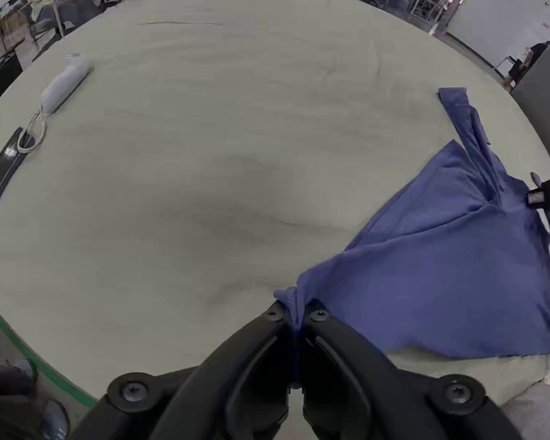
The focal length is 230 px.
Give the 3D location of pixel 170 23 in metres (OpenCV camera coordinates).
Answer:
(-0.246, -0.425, 0.337)

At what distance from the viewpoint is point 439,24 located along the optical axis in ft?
11.484

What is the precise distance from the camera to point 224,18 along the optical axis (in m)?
0.363

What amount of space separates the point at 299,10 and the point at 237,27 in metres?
0.256

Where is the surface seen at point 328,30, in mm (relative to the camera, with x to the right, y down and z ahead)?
(118, -447, 398)

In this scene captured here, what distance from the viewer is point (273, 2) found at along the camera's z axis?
1.492 ft

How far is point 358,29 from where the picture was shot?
17.50 inches

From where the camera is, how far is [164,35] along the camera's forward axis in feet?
1.020

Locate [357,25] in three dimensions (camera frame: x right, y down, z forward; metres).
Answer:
(0.234, -0.572, 0.465)

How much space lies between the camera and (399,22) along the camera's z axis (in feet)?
2.094

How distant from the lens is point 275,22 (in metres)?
0.375

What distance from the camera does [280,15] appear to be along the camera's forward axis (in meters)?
0.404

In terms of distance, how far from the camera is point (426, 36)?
2.138 ft
